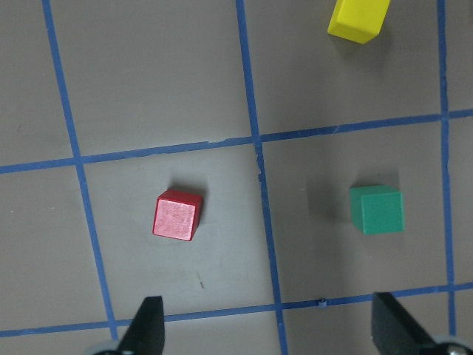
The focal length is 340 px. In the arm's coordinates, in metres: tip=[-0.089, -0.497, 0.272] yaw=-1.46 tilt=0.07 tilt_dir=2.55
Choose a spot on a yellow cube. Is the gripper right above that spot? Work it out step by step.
Yellow cube: at (357, 20)
Going straight down, the gripper lands at: (259, 187)
Error right in the picture ≈ 0.106 m
Error up in the picture ≈ 0.185 m
Picture right, in the arm's axes = (cos(yaw), sin(yaw)) = (cos(-1.46), sin(-1.46)) = (0.111, -0.994)
Picture up, in the arm's axes = (-sin(yaw), cos(yaw)) = (0.994, 0.111)
Move = error right × picture right + error up × picture up = 0.106 × (0.111, -0.994) + 0.185 × (0.994, 0.111) = (0.196, -0.085) m
Goal = tip + move = (-0.089, -0.497) + (0.196, -0.085) = (0.107, -0.582) m
Length of the move = √(0.196² + (-0.085)²) = 0.214 m
Lined up (within 0.02 m)? 0.214 ≥ 0.02, so no
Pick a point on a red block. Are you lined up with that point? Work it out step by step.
Red block: at (178, 207)
Going straight down, the gripper lands at: (259, 187)
Error right in the picture ≈ -0.095 m
Error up in the picture ≈ -0.014 m
Picture right, in the arm's axes = (cos(yaw), sin(yaw)) = (cos(-1.46), sin(-1.46)) = (0.111, -0.994)
Picture up, in the arm's axes = (-sin(yaw), cos(yaw)) = (0.994, 0.111)
Move = error right × picture right + error up × picture up = -0.095 × (0.111, -0.994) + (-0.014) × (0.994, 0.111) = (-0.024, 0.093) m
Goal = tip + move = (-0.089, -0.497) + (-0.024, 0.093) = (-0.113, -0.404) m
Length of the move = √((-0.024)² + 0.093²) = 0.096 m
Lined up (within 0.02 m)? 0.096 ≥ 0.02, so no
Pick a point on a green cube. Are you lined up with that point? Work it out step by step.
Green cube: at (377, 205)
Going straight down, the gripper lands at: (259, 187)
Error right in the picture ≈ 0.136 m
Error up in the picture ≈ -0.016 m
Picture right, in the arm's axes = (cos(yaw), sin(yaw)) = (cos(-1.46), sin(-1.46)) = (0.111, -0.994)
Picture up, in the arm's axes = (-sin(yaw), cos(yaw)) = (0.994, 0.111)
Move = error right × picture right + error up × picture up = 0.136 × (0.111, -0.994) + (-0.016) × (0.994, 0.111) = (-0.001, -0.137) m
Goal = tip + move = (-0.089, -0.497) + (-0.001, -0.137) = (-0.090, -0.634) m
Length of the move = √((-0.001)² + (-0.137)²) = 0.137 m
Lined up (within 0.02 m)? 0.137 ≥ 0.02, so no
